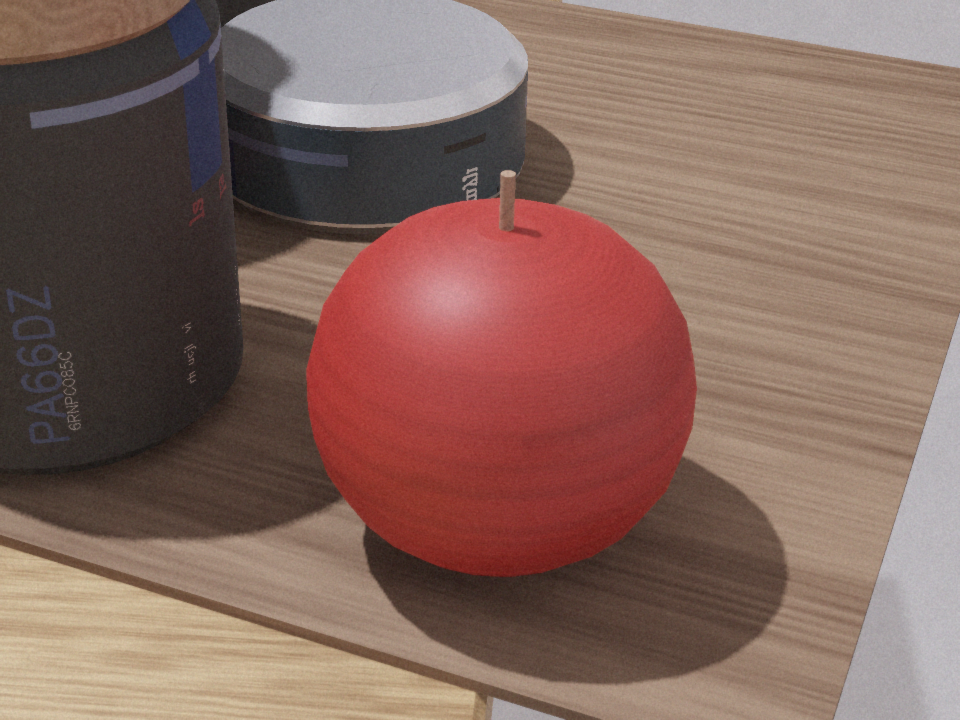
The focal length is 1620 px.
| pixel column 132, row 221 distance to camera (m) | 0.29 |
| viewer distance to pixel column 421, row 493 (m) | 0.26 |
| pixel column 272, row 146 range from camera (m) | 0.39 |
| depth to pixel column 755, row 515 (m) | 0.31 |
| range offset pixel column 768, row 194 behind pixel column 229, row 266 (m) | 0.10 |
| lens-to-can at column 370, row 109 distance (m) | 0.38 |
